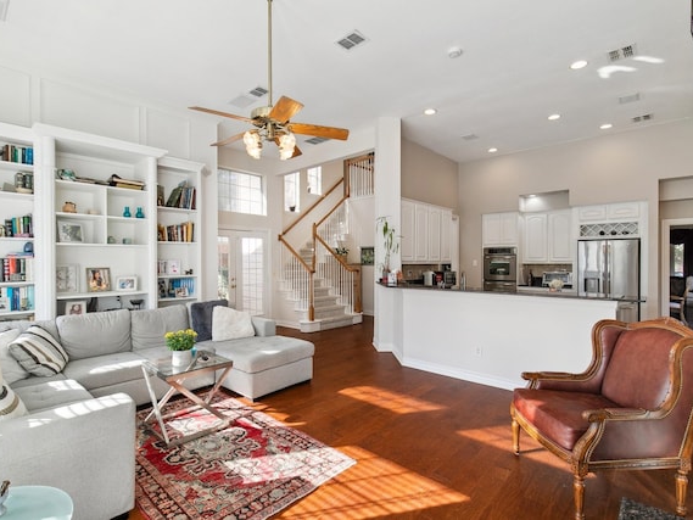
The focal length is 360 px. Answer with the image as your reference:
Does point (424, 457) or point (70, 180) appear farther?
point (70, 180)

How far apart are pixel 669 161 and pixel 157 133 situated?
25.5 ft

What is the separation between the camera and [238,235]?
698cm

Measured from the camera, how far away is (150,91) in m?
4.44

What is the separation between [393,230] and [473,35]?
2.72 meters

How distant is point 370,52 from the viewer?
3.70 meters

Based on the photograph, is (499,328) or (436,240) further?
(436,240)

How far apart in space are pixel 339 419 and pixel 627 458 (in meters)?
2.02

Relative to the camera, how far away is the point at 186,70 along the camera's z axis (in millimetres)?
3972

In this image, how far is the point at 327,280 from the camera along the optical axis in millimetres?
8098

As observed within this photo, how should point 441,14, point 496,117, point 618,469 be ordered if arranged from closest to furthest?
point 618,469
point 441,14
point 496,117

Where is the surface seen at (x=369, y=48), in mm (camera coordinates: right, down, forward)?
(229, -2126, 3607)

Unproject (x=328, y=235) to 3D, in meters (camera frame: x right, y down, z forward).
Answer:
(-0.46, -0.60, 8.79)

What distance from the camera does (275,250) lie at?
24.9 ft

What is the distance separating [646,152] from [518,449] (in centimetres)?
585

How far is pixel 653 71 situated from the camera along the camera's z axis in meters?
4.22

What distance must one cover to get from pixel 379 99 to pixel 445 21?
1656mm

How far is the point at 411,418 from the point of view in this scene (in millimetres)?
3248

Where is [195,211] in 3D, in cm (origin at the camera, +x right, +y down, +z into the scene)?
(-212, -68, 495)

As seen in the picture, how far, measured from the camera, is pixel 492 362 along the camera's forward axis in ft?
13.5

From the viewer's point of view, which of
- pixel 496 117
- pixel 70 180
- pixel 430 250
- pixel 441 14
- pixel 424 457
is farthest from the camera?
pixel 430 250

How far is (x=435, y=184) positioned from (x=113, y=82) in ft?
18.0

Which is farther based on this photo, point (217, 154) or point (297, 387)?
point (217, 154)
